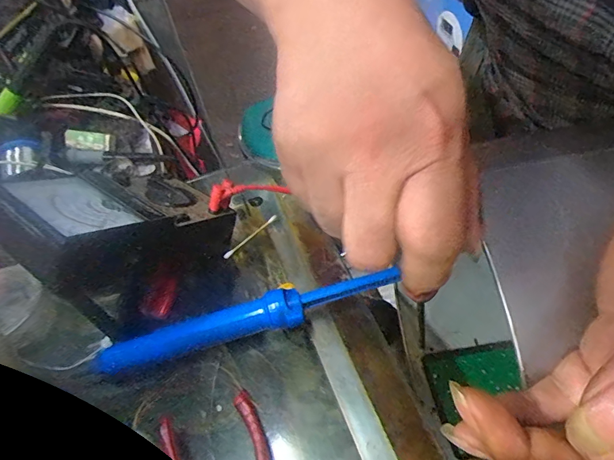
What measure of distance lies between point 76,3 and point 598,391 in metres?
0.881

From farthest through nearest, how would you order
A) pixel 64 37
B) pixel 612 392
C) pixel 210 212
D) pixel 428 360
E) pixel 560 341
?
pixel 64 37
pixel 428 360
pixel 210 212
pixel 560 341
pixel 612 392

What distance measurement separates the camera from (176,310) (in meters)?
0.394

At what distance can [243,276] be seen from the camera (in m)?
0.417

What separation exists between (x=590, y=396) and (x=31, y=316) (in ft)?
1.366

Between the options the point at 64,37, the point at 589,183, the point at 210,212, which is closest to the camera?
the point at 589,183

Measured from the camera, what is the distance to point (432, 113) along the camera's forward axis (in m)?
0.158

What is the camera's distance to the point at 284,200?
46.0 cm

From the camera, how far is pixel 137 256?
370 millimetres

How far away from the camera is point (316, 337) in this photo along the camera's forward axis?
36.4 centimetres

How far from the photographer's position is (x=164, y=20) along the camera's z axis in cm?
93.1

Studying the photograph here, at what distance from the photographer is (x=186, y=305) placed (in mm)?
398

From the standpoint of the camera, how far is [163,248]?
1.257ft

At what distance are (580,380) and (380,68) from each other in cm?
15.3

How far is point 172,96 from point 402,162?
88.6 cm

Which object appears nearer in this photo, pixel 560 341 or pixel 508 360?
pixel 560 341

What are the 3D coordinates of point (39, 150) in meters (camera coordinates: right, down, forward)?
(-0.354, -0.106, 0.575)

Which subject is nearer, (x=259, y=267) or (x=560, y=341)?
(x=560, y=341)

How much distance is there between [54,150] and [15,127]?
5.1 cm

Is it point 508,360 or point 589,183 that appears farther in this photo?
point 508,360

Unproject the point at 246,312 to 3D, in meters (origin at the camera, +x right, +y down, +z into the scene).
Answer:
(-0.051, 0.070, 0.354)

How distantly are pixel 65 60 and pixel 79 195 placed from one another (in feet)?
1.495

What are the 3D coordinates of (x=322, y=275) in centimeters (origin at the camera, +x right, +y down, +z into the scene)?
(1.6, 4.5, 40.4)
